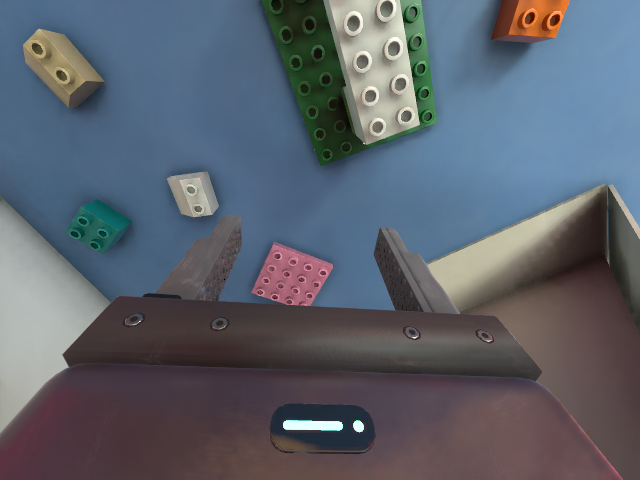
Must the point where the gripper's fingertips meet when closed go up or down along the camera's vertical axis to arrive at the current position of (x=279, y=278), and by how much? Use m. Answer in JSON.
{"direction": "down", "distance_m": 0.041}

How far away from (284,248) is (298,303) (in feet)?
0.227

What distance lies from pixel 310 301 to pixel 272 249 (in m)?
0.074

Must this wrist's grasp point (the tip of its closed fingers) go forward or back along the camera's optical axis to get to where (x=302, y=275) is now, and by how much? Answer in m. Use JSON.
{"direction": "forward", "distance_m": 0.103}

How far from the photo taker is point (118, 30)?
177mm

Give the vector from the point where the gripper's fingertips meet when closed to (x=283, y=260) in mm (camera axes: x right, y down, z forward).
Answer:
(-30, 22, 97)

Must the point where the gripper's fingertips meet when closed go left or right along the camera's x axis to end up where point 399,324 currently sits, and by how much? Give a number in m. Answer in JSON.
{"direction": "right", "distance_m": 0.028}

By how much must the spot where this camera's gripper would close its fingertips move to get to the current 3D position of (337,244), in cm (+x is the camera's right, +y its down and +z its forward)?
(2.3, 0.7, 9.8)

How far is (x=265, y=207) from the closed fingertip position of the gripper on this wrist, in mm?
92

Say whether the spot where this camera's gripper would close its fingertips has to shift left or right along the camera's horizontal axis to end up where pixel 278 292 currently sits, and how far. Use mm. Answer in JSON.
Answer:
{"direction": "left", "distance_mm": 37}

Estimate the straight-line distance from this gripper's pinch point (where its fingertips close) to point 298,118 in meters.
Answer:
0.101

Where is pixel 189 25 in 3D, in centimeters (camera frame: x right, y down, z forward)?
(-8.6, -14.2, 17.7)

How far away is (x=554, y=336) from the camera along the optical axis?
0.242 m

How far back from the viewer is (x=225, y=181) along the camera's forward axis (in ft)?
0.748

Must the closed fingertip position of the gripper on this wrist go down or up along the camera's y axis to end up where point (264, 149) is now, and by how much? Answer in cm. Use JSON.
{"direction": "up", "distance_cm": 7.1}

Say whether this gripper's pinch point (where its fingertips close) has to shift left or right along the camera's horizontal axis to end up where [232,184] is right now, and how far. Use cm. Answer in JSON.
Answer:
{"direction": "left", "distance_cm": 6.9}

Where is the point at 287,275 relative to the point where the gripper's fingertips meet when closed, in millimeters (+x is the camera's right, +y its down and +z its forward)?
(-26, 38, 104)

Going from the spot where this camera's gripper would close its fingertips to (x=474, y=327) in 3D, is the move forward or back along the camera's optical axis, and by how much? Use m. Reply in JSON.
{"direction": "back", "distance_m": 0.087}

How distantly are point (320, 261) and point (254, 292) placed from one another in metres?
0.077

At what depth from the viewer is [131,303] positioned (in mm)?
71
